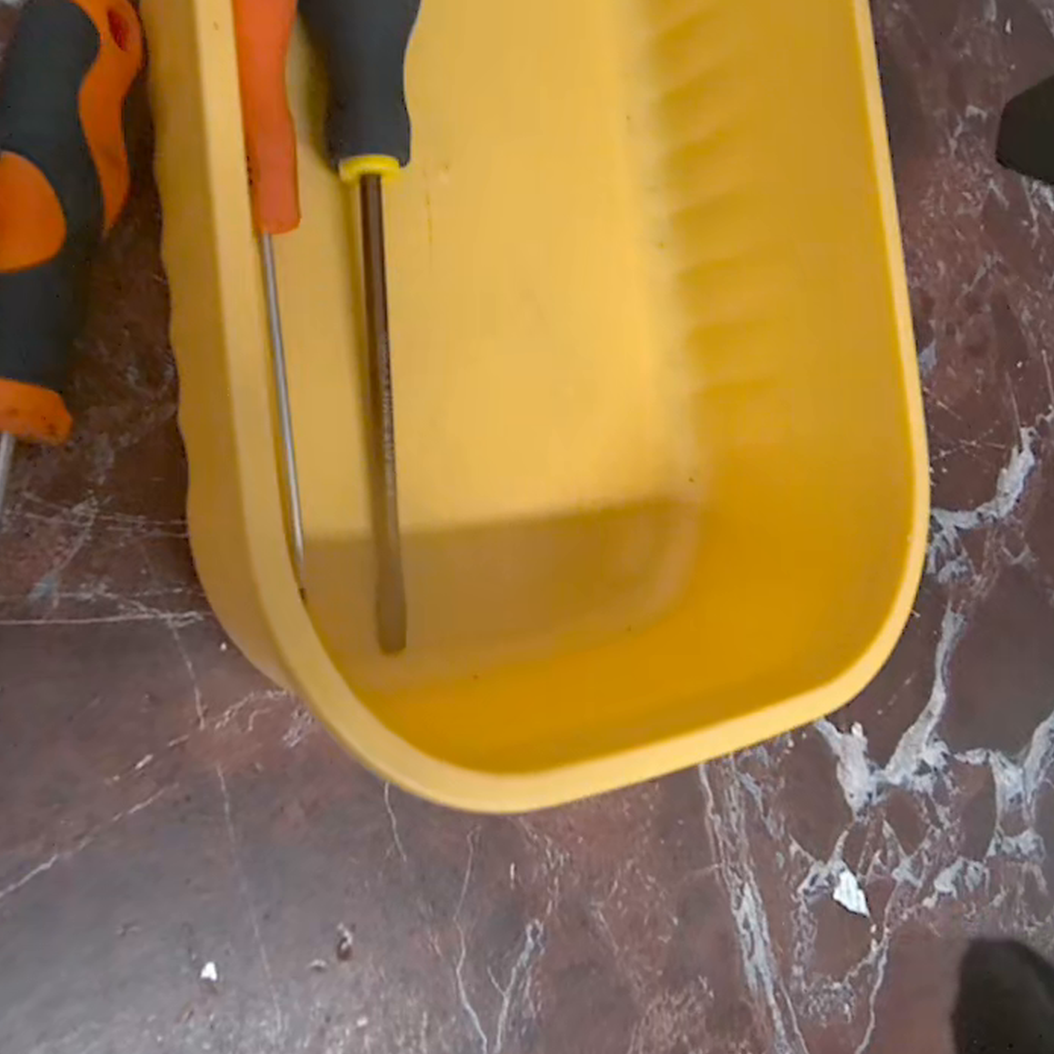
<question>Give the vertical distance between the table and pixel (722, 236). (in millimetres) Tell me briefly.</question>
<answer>It's 22 millimeters up.</answer>
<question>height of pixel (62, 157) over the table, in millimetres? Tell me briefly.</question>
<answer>It's 24 millimeters up.</answer>
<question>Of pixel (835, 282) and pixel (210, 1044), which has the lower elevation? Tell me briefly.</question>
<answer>It's pixel (210, 1044).</answer>
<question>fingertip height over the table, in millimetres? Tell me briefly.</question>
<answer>I'd estimate 117 millimeters.</answer>
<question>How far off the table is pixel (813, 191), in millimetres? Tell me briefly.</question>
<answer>It's 49 millimeters up.</answer>
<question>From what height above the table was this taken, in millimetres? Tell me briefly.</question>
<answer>It's 203 millimeters up.</answer>
